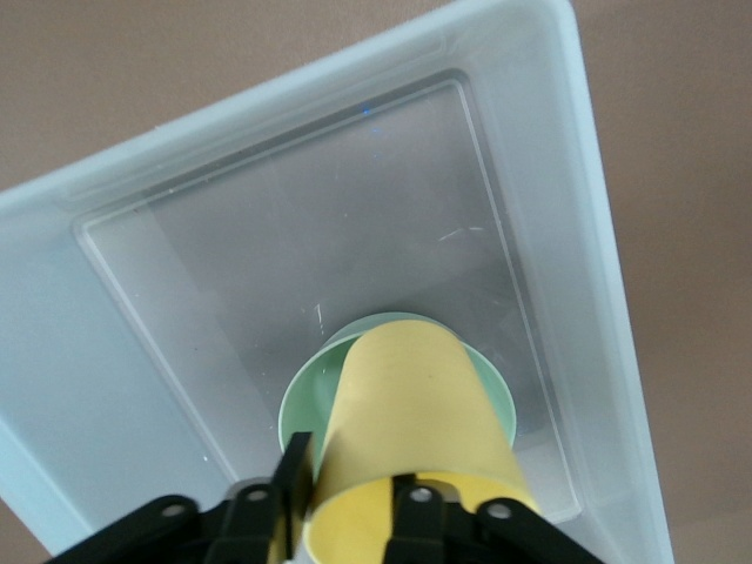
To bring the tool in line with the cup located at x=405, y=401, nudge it right.
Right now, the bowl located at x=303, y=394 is 93 mm from the gripper tips.
